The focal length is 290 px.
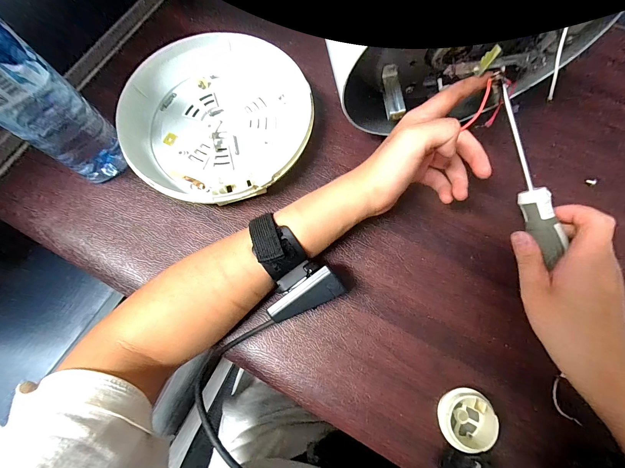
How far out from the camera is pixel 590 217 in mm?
230

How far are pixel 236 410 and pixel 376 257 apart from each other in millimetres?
320

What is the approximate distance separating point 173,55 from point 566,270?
440 millimetres

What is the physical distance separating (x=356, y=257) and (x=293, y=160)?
0.390 ft

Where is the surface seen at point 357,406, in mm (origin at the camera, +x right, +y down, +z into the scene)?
(41, 156, 266)

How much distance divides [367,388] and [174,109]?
370mm

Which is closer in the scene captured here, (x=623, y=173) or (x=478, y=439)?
(x=478, y=439)

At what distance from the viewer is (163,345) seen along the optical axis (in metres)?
0.223

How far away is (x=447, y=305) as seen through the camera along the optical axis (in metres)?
0.290

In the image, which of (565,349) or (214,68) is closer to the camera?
(565,349)

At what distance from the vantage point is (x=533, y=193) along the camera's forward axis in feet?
0.832

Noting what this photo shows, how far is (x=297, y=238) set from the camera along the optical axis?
238 millimetres

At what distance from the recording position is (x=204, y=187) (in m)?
0.323

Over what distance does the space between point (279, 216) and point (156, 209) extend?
16.3 cm

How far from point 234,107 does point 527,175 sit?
30.8cm

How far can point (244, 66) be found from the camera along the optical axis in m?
0.364

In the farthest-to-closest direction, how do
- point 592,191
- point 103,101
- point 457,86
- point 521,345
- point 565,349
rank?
point 103,101 > point 592,191 > point 521,345 > point 457,86 > point 565,349

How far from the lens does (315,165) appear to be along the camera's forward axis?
0.336 meters

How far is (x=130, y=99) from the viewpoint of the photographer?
0.321 meters

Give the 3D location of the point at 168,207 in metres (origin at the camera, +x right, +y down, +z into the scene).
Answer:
(-0.159, -0.030, 0.324)

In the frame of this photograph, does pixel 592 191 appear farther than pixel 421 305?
Yes

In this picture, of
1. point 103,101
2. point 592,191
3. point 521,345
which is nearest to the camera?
point 521,345

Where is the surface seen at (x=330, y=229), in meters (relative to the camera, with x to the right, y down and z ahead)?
(0.015, -0.004, 0.247)
